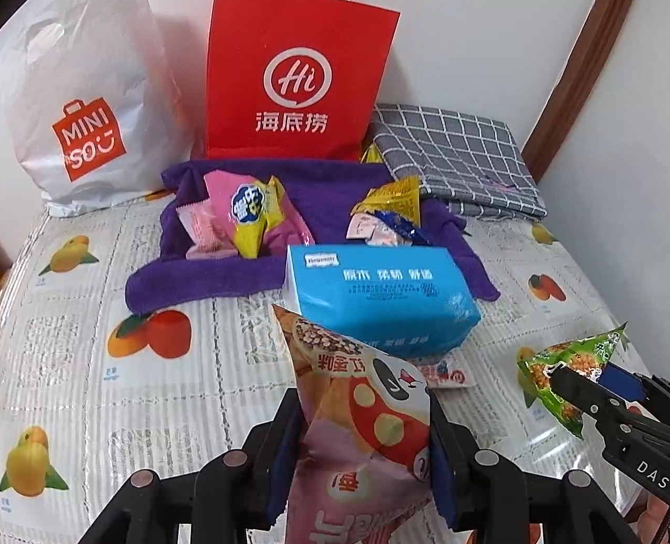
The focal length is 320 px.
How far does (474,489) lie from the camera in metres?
0.06

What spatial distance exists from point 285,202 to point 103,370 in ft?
0.82

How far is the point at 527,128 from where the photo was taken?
1.992 feet

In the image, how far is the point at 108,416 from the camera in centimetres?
18.6

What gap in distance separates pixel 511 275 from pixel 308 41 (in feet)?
1.32

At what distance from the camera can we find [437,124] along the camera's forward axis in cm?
52.9

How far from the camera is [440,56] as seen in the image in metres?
0.46

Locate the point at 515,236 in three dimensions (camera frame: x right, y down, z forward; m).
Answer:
(0.298, -0.067, 0.475)

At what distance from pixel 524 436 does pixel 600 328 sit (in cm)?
25.7

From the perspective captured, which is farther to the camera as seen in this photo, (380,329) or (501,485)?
(380,329)

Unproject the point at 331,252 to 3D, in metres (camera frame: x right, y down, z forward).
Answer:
(-0.003, -0.016, 0.264)

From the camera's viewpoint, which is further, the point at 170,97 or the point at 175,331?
the point at 170,97

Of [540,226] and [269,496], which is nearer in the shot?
[269,496]

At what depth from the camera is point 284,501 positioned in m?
0.07

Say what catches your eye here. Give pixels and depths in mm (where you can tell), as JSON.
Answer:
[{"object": "white plastic bag", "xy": [83, 105]}, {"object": "blue tissue pack", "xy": [381, 298], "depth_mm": 238}, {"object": "purple towel", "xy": [198, 282], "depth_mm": 271}, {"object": "red paper bag", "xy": [297, 79], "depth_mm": 352}]

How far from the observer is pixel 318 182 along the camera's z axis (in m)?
0.44

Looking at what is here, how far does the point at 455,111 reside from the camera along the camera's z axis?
0.55 meters

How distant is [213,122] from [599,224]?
29.10 inches
